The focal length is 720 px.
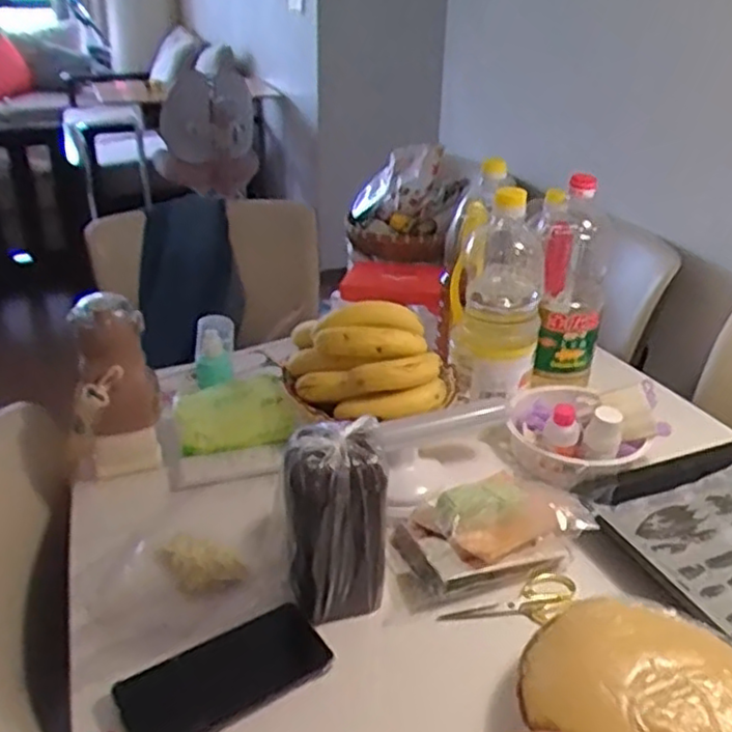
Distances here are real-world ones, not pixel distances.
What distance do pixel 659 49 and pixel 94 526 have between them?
1.62 metres

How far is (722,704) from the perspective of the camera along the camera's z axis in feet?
1.64

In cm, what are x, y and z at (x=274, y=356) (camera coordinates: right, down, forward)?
(-13.4, -1.4, 105.5)

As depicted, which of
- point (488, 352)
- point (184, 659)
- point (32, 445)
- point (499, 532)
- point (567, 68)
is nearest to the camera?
point (184, 659)

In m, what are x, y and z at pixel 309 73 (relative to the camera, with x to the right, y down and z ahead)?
(-0.185, -0.961, 2.375)

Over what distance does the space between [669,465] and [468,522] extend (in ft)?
0.87

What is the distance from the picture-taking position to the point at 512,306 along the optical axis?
80.3cm

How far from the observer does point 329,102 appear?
7.216 ft

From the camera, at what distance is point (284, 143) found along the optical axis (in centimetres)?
246.8

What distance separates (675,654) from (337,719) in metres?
0.28

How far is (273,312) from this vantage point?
130.3 centimetres

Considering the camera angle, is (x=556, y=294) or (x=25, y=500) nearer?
(x=25, y=500)

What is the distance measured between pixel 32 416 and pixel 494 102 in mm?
1373

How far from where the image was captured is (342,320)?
2.622 feet

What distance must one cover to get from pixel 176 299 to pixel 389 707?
0.81 m

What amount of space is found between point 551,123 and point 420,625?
1525 mm

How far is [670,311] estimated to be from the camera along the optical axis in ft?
3.90

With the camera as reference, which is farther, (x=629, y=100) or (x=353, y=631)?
(x=629, y=100)

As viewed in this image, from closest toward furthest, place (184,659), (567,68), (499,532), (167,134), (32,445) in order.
1. (184,659)
2. (499,532)
3. (32,445)
4. (567,68)
5. (167,134)

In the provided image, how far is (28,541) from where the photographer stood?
773 millimetres

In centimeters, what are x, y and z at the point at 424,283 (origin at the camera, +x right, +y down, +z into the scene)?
(11.8, -16.6, 146.1)

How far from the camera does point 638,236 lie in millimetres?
1149
